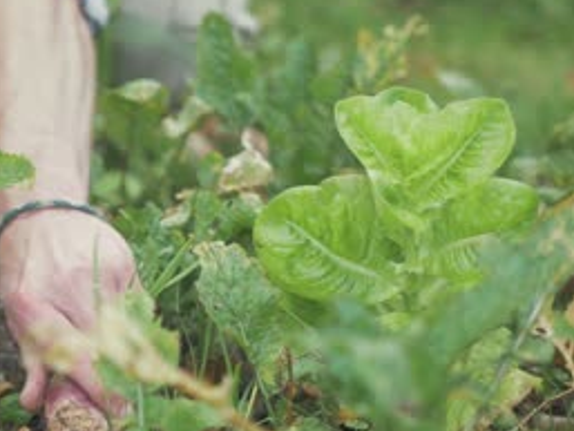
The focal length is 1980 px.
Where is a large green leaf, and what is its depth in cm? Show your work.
Pixel: (425, 144)
Opposite edges: (342, 137), (510, 150)
Size in pixels = √((510 − 342)² + (150 − 137)²) = 169 px
Actual size ≈ 10.4 cm
Depth = focal length × actual size ÷ size in pixels = 1980 × 10.4 ÷ 169 = 121.8 cm
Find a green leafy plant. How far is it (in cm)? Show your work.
Pixel: (398, 204)
Opposite edges: (273, 280), (512, 135)
Size in pixels = √((512 − 273)² + (280 − 135)²) = 280 px
Actual size ≈ 17.2 cm
Depth = focal length × actual size ÷ size in pixels = 1980 × 17.2 ÷ 280 = 121.6 cm
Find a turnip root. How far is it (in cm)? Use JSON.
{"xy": [77, 425], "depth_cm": 121.8}
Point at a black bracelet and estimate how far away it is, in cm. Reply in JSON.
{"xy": [34, 208], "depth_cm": 131.9}
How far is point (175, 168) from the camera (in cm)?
156.0
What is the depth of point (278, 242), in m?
1.214
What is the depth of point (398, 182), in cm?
122.0
